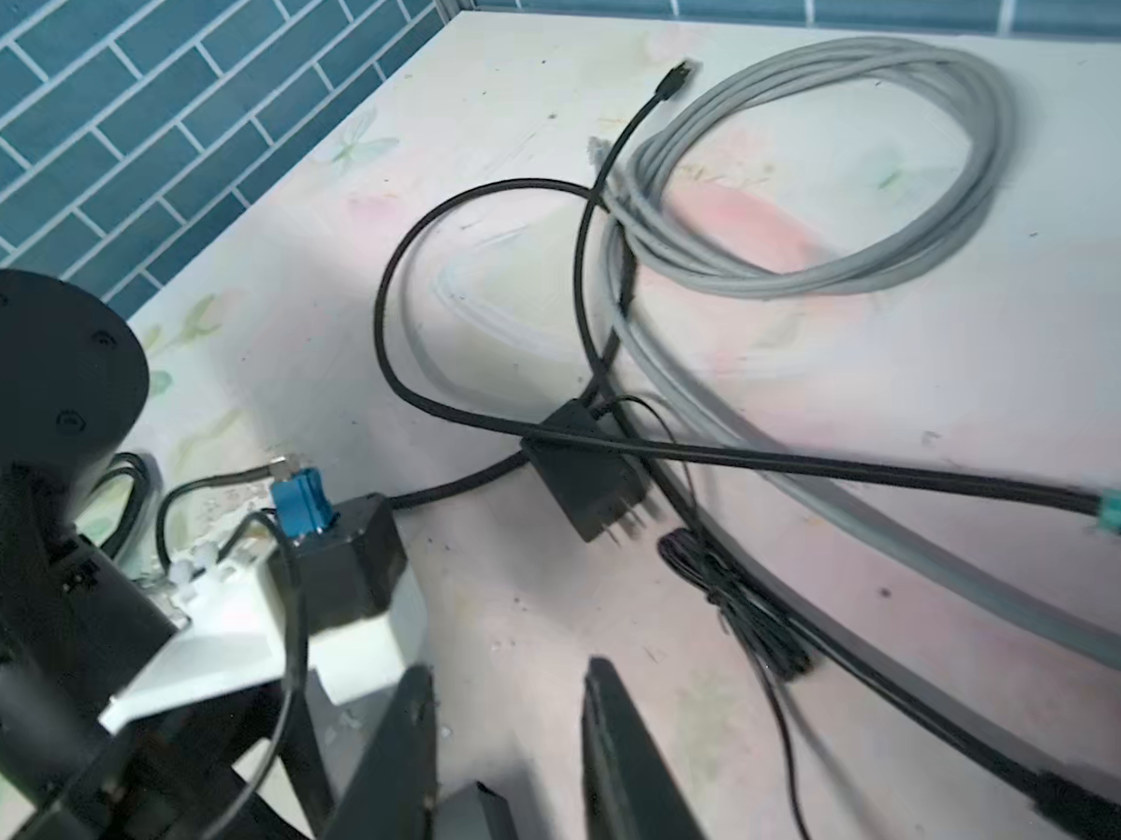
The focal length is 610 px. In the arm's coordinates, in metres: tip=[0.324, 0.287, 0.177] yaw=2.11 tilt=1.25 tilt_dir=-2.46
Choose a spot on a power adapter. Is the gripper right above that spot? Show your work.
Power adapter: pixel (590, 479)
Spot straight below the gripper: (684, 831)
Offset right in the image ~ -0.012 m
Offset up in the image ~ 0.113 m
Image right, in the arm's axes = (cos(yaw), sin(yaw)) = (cos(2.11), sin(2.11)) = (-0.513, 0.858)
Image up, in the arm's axes = (-sin(yaw), cos(yaw)) = (-0.858, -0.513)
Move = offset right * image right + offset up * image up = -0.012 * (-0.513, 0.858) + 0.113 * (-0.858, -0.513) = (-0.091, -0.068) m
Target = tip + move = (0.324, 0.287) + (-0.091, -0.068) = (0.233, 0.219) m
Distance to move = sqrt((-0.091)**2 + (-0.068)**2) = 0.114 m
Lined up (within 0.02 m)? 0.114 >= 0.02, so no
